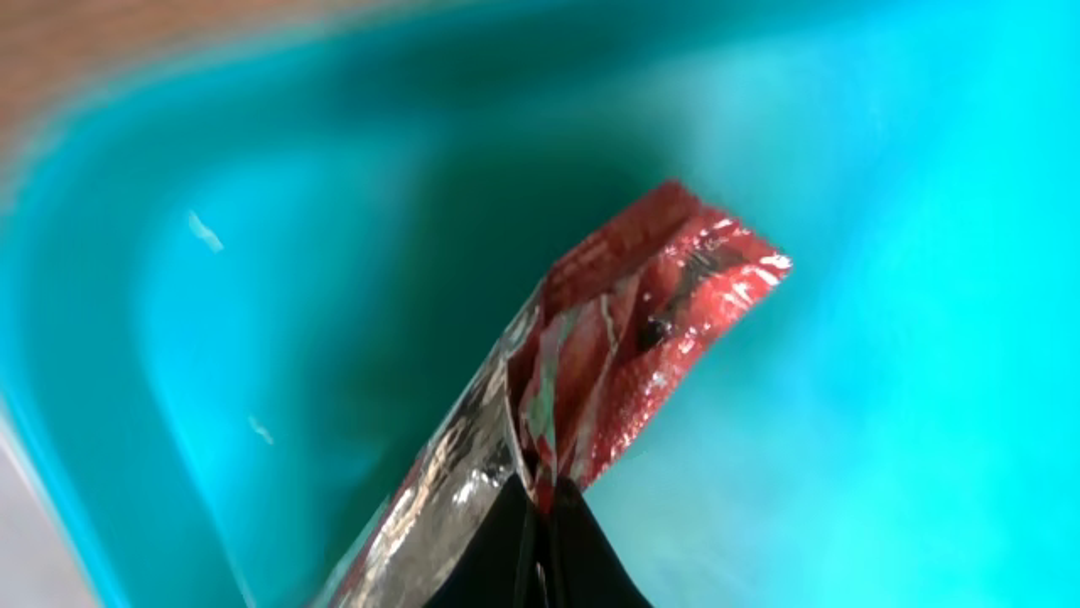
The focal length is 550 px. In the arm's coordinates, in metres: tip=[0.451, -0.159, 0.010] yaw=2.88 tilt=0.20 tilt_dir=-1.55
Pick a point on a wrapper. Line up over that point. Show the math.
Wrapper: pixel (647, 293)
Where the gripper would land: (540, 462)
Offset right in the picture ~ 0.017 m
Offset up in the picture ~ 0.037 m
Picture right, in the arm's axes = (cos(yaw), sin(yaw)) = (cos(2.88), sin(2.88)) = (-0.966, 0.259)
Picture up, in the arm's axes = (-sin(yaw), cos(yaw)) = (-0.259, -0.966)
Move = offset right * picture right + offset up * picture up = 0.017 * (-0.966, 0.259) + 0.037 * (-0.259, -0.966) = (-0.026, -0.031) m
Target = tip + move = (0.451, -0.159) + (-0.026, -0.031) = (0.425, -0.190) m
Distance to move = sqrt((-0.026)**2 + (-0.031)**2) = 0.040 m
Lined up already (within 0.02 m)? 0.040 >= 0.02, so no
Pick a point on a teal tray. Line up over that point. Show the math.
Teal tray: pixel (306, 200)
Where the gripper would land: (540, 462)
Offset right in the picture ~ -0.041 m
Offset up in the picture ~ 0.050 m
Picture right, in the arm's axes = (cos(yaw), sin(yaw)) = (cos(2.88), sin(2.88)) = (-0.966, 0.259)
Picture up, in the arm's axes = (-sin(yaw), cos(yaw)) = (-0.259, -0.966)
Move = offset right * picture right + offset up * picture up = -0.041 * (-0.966, 0.259) + 0.050 * (-0.259, -0.966) = (0.027, -0.059) m
Target = tip + move = (0.451, -0.159) + (0.027, -0.059) = (0.478, -0.218) m
Distance to move = sqrt(0.027**2 + (-0.059)**2) = 0.065 m
Lined up already (within 0.02 m)? 0.065 >= 0.02, so no
